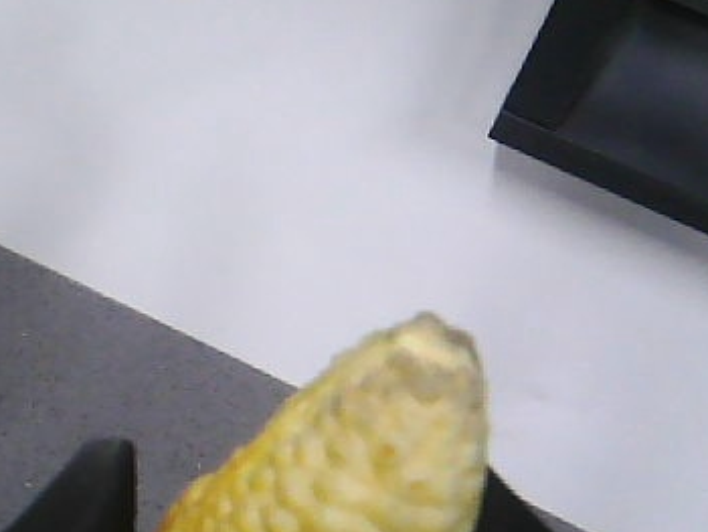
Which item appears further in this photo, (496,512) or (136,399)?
(136,399)

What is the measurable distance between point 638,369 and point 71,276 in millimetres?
481

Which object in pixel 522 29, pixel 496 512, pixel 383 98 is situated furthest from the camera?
pixel 383 98

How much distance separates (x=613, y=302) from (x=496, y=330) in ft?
0.299

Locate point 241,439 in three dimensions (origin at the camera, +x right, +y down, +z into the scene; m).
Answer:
(-0.090, 0.140, 0.797)

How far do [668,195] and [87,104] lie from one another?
1.452 feet

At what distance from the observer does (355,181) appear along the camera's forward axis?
760 mm

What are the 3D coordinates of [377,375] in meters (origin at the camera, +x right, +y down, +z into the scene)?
(0.002, 0.010, 0.095)

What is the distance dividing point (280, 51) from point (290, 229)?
0.479ft

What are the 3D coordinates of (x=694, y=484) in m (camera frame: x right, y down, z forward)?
(0.264, 0.171, 0.807)

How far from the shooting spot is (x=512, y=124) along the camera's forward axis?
2.066ft

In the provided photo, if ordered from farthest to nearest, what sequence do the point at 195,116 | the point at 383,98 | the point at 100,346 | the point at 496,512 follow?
the point at 100,346, the point at 195,116, the point at 383,98, the point at 496,512

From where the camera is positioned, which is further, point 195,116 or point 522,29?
point 195,116

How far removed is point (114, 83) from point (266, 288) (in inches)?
8.11

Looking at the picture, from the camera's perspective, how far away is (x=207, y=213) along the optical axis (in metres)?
0.810

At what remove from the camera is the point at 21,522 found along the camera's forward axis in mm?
92

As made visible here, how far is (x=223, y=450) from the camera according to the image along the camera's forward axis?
78.3 centimetres

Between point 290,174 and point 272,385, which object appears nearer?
point 290,174

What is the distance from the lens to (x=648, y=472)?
0.813 meters

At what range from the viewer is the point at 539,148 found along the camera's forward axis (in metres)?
0.636

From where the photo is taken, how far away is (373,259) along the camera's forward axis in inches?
31.08

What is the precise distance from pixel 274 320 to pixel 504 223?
218 millimetres

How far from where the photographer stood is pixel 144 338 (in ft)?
2.798
